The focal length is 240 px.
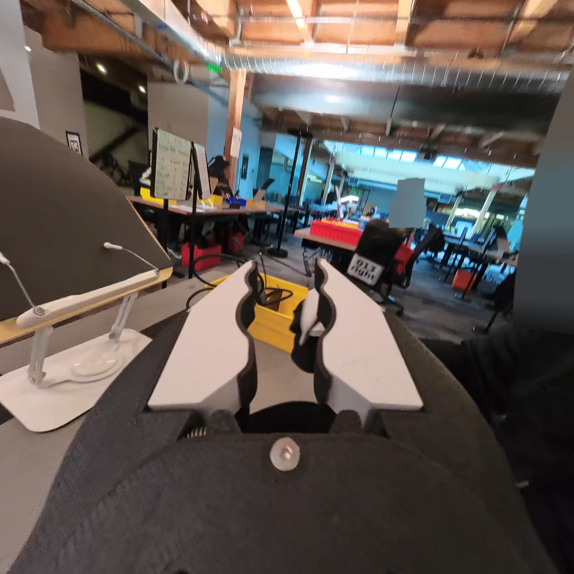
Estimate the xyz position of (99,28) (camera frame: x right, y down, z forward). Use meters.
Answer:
(-3.488, -4.811, 4.477)

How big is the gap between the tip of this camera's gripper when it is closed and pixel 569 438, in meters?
0.341

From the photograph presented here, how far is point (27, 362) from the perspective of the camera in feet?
1.417

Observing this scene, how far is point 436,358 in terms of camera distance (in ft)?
0.247

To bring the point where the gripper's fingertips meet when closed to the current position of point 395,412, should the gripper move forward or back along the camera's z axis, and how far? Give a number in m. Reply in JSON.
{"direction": "back", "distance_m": 0.091}

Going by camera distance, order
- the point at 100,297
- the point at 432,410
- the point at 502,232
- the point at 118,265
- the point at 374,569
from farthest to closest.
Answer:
1. the point at 502,232
2. the point at 118,265
3. the point at 100,297
4. the point at 432,410
5. the point at 374,569

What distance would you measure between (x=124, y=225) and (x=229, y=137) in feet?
15.211

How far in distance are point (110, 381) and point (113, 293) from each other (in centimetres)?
16.4

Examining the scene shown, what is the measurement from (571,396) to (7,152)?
2.716 feet

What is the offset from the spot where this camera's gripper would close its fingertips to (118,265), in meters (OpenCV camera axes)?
(-0.295, -0.023, 0.270)

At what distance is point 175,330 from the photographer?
84 mm

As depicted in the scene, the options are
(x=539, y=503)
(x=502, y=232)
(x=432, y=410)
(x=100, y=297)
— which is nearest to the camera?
(x=432, y=410)

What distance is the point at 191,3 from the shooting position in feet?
11.225

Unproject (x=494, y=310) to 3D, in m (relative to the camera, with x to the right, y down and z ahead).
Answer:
(3.115, 0.348, 3.613)

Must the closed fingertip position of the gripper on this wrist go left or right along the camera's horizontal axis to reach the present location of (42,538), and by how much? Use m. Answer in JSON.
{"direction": "left", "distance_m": 0.043}

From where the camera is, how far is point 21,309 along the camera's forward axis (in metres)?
0.290

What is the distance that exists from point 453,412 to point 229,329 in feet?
0.226

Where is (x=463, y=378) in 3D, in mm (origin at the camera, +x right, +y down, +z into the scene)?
(295, 152, 402)

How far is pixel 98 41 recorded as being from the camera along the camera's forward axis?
458.3 centimetres

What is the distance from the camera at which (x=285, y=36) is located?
3518 mm

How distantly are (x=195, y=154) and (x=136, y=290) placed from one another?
1.301 meters

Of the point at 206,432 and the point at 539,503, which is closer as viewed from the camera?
the point at 206,432

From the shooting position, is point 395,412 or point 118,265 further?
point 118,265

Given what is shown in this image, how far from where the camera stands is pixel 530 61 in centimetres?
257.9

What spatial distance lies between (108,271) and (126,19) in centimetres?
612.7

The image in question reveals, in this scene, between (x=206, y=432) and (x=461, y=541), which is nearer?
(x=461, y=541)

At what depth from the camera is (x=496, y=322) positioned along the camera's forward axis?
317.4cm
